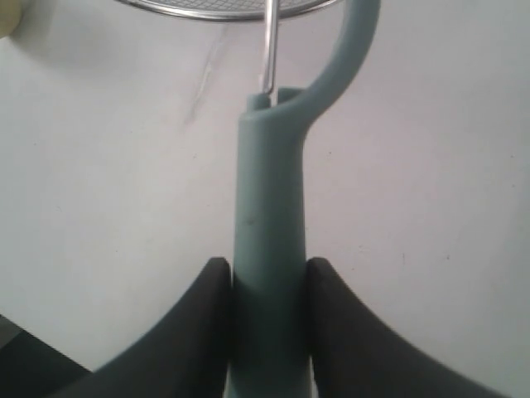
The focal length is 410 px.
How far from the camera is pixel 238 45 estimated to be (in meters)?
0.295

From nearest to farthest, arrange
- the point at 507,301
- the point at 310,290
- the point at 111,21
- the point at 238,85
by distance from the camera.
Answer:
the point at 310,290 → the point at 507,301 → the point at 238,85 → the point at 111,21

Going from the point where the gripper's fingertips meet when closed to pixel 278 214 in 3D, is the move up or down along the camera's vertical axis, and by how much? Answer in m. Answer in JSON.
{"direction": "up", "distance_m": 0.025}

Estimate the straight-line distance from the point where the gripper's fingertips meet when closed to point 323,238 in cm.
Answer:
16.0

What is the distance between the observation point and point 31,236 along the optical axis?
342 millimetres

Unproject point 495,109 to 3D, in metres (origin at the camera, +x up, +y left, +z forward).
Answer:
(0.043, -0.140, 0.249)

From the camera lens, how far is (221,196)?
0.297 meters

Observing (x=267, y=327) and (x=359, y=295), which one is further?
(x=359, y=295)

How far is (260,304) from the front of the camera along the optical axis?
107mm

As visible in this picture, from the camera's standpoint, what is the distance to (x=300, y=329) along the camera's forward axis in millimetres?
108

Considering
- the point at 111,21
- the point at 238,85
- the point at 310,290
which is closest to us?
the point at 310,290

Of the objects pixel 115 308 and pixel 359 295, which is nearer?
pixel 359 295

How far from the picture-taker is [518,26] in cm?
24.7

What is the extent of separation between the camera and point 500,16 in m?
0.250

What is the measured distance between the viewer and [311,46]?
28.1 cm

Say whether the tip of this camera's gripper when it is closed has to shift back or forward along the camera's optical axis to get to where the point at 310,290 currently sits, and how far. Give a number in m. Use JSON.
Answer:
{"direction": "back", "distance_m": 0.018}

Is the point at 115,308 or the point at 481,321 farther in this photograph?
the point at 115,308

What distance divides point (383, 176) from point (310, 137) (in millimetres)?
54

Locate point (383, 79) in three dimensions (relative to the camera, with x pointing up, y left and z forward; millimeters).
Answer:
(67, -78, 268)

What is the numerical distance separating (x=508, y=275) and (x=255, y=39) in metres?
0.223

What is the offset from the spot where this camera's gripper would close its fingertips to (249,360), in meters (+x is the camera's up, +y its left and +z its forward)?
(-0.013, 0.005, -0.014)

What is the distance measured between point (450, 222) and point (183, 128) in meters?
0.195

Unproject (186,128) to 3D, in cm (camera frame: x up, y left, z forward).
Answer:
(4.0, 5.8, 30.5)

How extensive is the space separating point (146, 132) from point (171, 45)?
2.68 inches

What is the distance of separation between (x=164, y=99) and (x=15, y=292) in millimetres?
207

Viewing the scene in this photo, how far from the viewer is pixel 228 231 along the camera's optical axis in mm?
294
